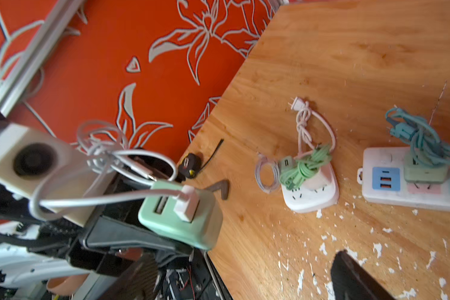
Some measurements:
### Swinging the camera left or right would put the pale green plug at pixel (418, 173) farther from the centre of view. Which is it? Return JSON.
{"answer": "left"}

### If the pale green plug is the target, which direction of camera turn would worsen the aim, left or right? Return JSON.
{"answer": "left"}

